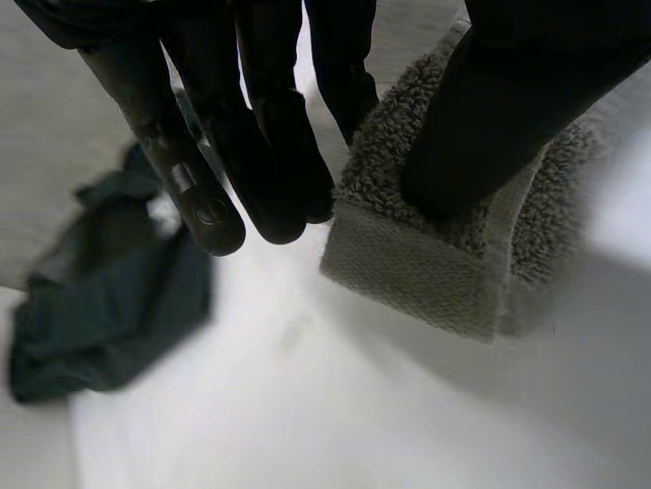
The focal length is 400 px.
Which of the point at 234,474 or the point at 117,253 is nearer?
the point at 234,474

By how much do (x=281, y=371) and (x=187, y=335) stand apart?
0.352 ft

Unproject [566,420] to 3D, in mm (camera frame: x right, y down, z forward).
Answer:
(104, 74, 171)

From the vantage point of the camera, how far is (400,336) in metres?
0.23

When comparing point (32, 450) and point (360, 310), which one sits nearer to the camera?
point (360, 310)

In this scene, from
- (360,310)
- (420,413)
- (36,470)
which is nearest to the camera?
(420,413)

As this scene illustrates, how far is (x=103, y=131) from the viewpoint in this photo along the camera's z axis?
64.9 centimetres

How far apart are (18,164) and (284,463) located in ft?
2.05

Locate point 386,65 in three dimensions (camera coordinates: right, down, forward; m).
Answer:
(0.043, -0.132, 0.288)

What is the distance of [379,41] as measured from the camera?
294 mm

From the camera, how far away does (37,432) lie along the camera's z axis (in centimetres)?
42.8

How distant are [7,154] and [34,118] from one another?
0.07m

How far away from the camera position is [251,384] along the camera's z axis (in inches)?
11.12

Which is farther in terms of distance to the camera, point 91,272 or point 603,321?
point 91,272

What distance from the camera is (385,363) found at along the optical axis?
22.7cm

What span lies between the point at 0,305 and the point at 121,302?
14.68 inches

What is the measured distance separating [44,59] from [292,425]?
25.09 inches

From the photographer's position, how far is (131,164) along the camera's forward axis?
45.7 centimetres

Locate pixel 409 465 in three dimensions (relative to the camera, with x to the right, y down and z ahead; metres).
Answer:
(0.042, 0.110, 0.201)

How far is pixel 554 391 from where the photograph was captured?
0.578 feet

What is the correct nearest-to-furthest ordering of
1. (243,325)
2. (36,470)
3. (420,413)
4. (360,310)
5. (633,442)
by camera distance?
1. (633,442)
2. (420,413)
3. (360,310)
4. (243,325)
5. (36,470)

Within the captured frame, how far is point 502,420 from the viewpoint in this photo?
0.605ft

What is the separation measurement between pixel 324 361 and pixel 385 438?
0.06 meters
